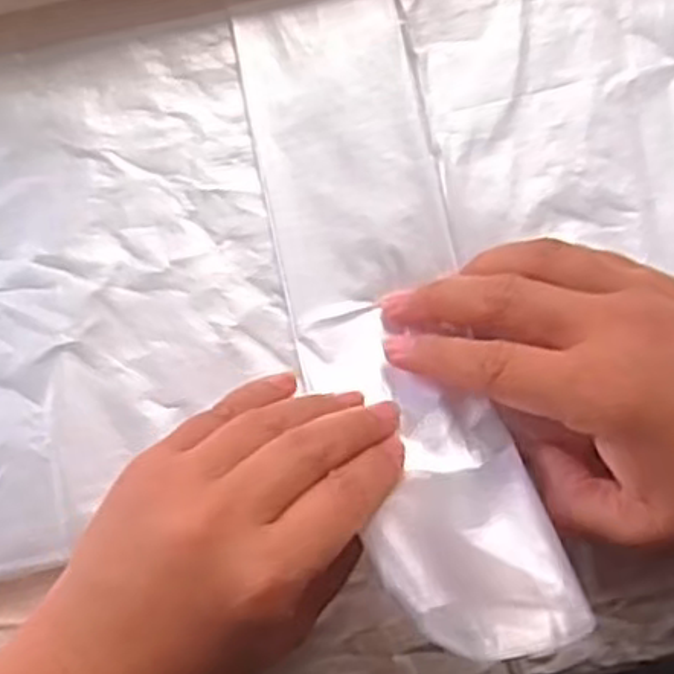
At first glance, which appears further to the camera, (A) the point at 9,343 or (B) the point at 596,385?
(A) the point at 9,343

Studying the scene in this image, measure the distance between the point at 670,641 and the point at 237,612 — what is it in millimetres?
162

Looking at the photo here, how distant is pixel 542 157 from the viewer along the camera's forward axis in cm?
35.2

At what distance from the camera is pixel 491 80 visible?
35.7 centimetres

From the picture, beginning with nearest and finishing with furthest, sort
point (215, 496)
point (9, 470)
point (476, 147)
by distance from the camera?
1. point (215, 496)
2. point (9, 470)
3. point (476, 147)

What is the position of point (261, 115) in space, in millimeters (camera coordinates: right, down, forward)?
(-28, -82, 350)

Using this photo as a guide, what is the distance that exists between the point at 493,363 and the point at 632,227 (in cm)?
8.8

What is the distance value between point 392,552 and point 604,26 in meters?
0.21

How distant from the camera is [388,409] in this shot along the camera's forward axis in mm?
316

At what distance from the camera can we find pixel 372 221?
347mm

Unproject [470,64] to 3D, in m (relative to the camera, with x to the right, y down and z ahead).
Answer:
(0.050, -0.102, 0.358)

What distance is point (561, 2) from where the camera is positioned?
0.36 m

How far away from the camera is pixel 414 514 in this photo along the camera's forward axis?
0.29 metres

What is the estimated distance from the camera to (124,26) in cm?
35.7

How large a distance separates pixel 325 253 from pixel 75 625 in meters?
0.15

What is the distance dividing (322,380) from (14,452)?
110mm

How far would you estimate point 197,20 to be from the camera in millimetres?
358

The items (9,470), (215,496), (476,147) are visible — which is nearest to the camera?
(215,496)

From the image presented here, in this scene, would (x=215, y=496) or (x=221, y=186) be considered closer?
(x=215, y=496)

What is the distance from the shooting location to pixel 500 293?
307 mm

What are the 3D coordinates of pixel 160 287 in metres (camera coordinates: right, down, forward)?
(-0.063, -0.018, 0.336)

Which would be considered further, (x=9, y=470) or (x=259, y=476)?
(x=9, y=470)

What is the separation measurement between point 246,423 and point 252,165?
10.6cm
